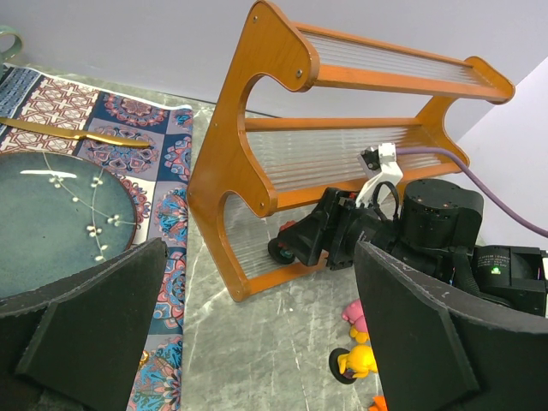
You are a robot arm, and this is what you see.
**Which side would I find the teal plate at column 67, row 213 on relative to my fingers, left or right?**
Left

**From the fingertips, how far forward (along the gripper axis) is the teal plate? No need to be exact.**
Approx. 0.18 m

